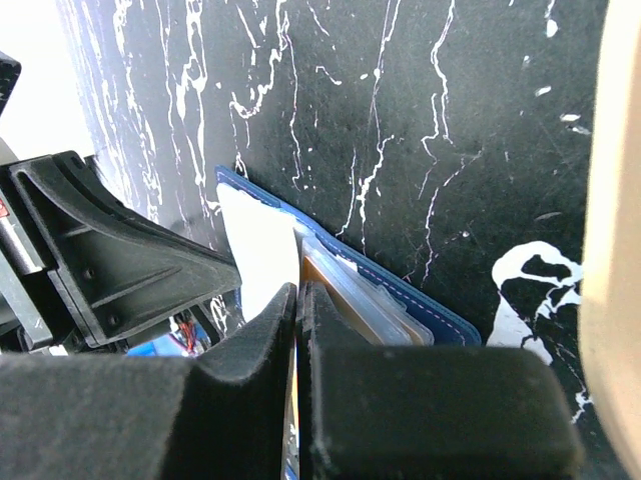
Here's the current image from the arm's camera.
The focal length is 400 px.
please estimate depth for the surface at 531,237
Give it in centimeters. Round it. 9 centimeters
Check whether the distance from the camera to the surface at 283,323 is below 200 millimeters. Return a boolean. true
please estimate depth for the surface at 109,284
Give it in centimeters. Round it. 21 centimeters
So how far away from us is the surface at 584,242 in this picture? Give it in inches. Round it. 3 inches
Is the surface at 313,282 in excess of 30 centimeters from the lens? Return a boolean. false
